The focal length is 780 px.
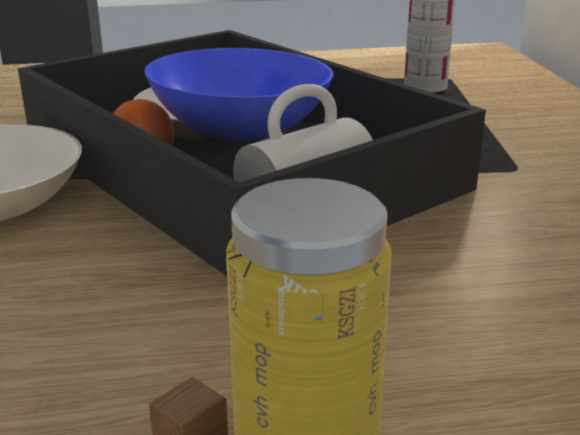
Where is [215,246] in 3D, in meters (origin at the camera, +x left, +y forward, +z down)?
(0.054, 0.564, 0.021)

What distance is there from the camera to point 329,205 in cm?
32.6

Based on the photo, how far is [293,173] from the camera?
0.546m

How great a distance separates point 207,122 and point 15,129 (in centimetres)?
19.8

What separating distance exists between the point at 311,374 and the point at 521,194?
428 mm

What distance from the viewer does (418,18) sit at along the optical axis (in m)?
0.906

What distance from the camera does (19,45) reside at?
2327 millimetres

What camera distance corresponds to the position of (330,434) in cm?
33.6

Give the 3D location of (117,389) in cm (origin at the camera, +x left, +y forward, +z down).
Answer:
(10.0, 45.0, 10.0)

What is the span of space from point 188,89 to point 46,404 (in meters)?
0.395

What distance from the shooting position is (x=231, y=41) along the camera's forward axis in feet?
3.008

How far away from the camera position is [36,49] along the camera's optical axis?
7.677 ft

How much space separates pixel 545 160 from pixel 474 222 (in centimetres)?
16.5

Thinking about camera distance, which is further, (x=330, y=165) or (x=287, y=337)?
(x=330, y=165)

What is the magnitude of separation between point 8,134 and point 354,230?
517mm

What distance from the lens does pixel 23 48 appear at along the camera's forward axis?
2333 mm

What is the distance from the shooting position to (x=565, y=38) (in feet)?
3.491

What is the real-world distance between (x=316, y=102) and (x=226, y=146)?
5.37 inches

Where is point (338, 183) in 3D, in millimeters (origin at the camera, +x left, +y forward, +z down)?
(-22, 346, -15)
